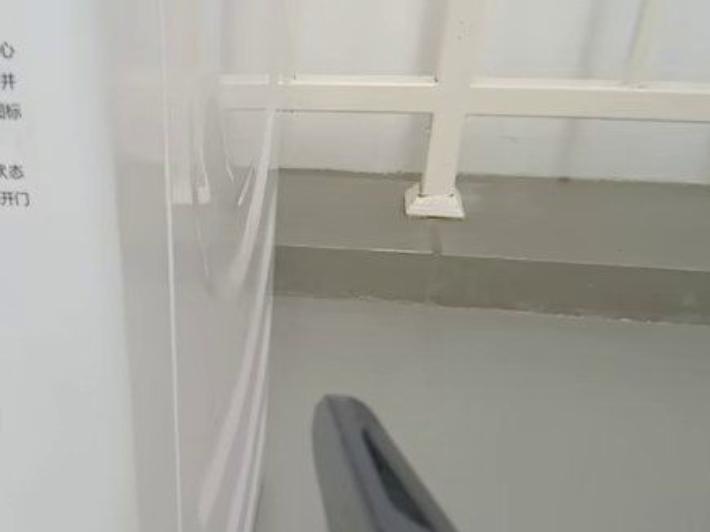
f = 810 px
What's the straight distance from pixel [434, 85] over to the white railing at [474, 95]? Roughly 5.8 centimetres in a straight line.
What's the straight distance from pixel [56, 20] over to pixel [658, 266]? Roughly 105.6 centimetres in a straight line.
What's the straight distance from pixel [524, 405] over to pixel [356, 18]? Roughly 60.9 centimetres in a straight line.
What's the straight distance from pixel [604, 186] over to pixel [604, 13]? Roughly 25.2 centimetres in a straight line.
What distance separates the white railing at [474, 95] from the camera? Maybe 120.9 centimetres.
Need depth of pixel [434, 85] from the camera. Roughly 119.1 centimetres.
